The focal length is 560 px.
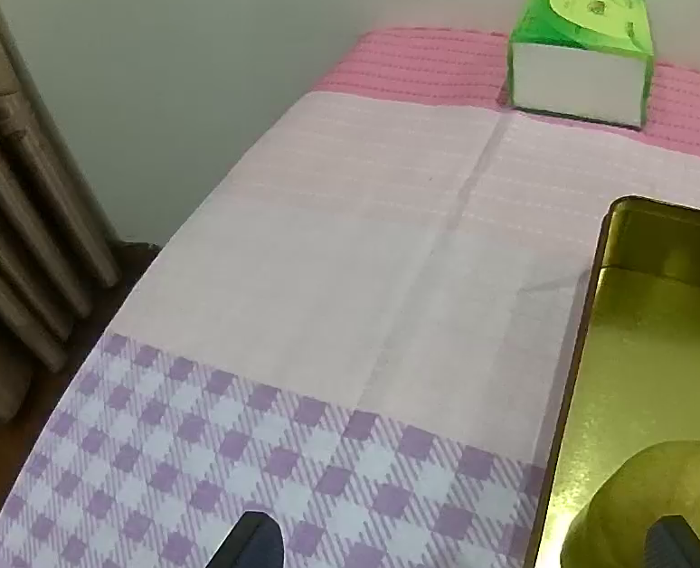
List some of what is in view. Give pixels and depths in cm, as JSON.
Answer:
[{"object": "checked cloth", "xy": [297, 473], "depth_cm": 21.3}]

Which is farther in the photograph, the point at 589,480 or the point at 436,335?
the point at 436,335

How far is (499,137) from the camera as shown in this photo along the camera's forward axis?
0.341 m

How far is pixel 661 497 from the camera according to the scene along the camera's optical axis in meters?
0.126

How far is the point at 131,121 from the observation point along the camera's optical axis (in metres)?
0.769

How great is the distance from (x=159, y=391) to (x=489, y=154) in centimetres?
23.1

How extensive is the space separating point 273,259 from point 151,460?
0.123m

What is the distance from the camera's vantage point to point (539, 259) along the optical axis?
26.5 cm

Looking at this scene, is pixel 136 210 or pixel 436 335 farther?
pixel 136 210

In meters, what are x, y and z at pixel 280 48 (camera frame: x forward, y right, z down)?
(0.571, -0.084, -0.258)

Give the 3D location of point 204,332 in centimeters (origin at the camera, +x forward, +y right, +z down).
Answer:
(27.4, -7.4, 2.2)

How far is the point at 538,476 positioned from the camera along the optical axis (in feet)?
0.630

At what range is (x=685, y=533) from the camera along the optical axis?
0.271 ft

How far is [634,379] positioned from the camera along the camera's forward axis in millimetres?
209

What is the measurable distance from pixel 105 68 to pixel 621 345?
75.9 centimetres

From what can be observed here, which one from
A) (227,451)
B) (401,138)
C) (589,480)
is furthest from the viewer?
(401,138)

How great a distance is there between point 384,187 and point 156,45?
1.595 feet

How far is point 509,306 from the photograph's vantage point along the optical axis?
24.8 cm
